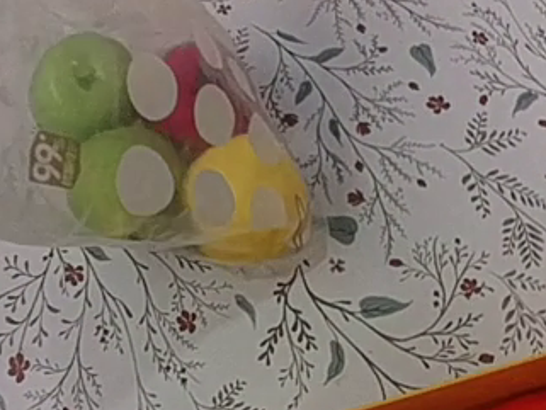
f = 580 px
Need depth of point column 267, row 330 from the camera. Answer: That's 35.4 centimetres.
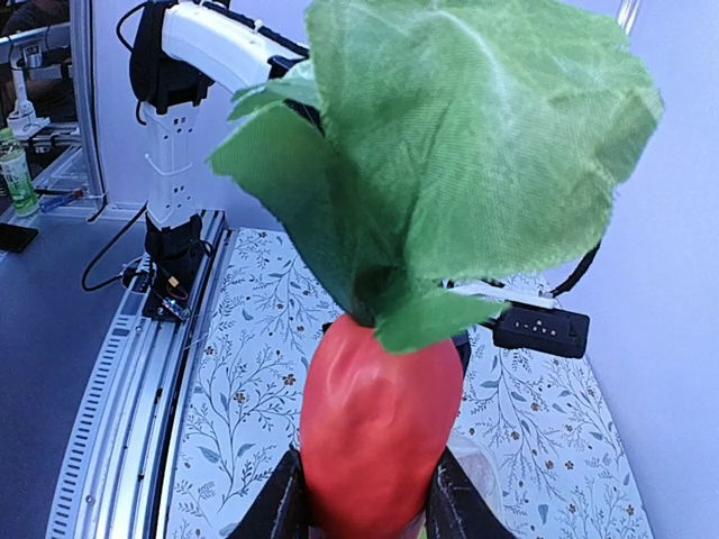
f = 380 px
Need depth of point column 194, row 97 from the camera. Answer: That's 38.8 centimetres.
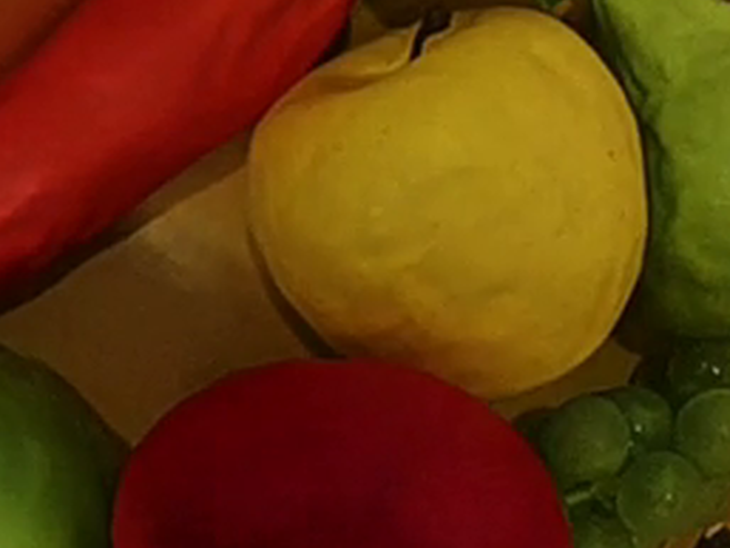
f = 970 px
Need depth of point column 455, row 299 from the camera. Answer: That's 15.8 centimetres.
